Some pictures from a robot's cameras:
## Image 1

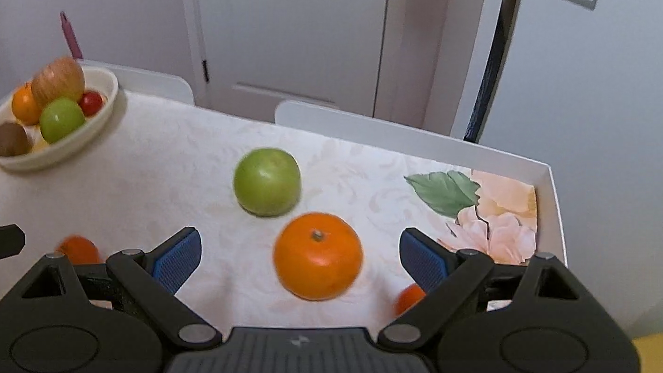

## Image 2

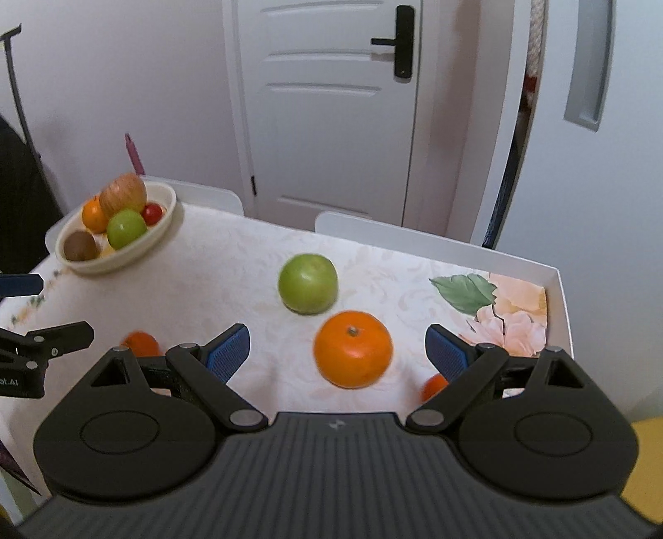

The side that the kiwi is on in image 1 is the left.
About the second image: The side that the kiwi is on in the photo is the left.
